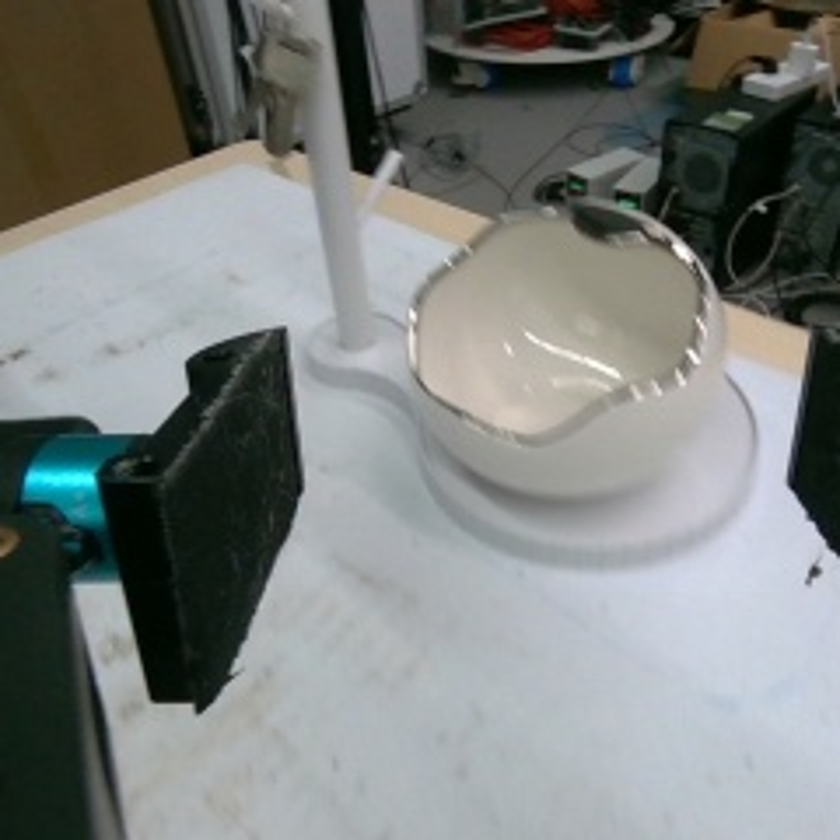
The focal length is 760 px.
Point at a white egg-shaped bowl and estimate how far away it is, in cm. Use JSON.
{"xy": [565, 316], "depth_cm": 37.0}
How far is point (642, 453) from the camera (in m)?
0.29
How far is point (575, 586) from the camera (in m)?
0.32
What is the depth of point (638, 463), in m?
0.30
